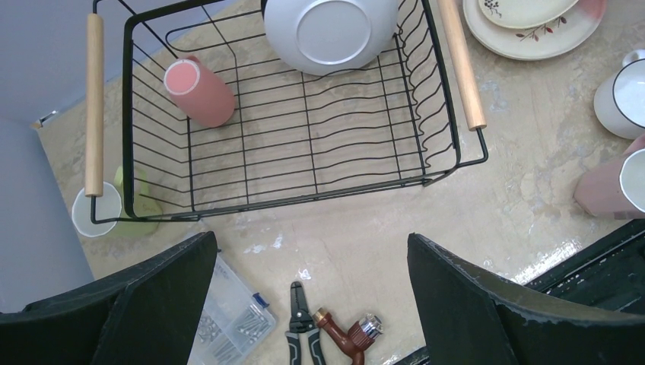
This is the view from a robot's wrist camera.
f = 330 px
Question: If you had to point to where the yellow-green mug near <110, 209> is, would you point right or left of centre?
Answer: Left

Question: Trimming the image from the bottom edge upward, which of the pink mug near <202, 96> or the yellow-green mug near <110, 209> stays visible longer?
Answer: The pink mug

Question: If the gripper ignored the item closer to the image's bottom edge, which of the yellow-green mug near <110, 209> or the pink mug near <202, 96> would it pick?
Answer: The pink mug

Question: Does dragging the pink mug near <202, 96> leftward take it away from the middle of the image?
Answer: Yes

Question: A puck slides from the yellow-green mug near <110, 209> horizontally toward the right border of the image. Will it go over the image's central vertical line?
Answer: Yes

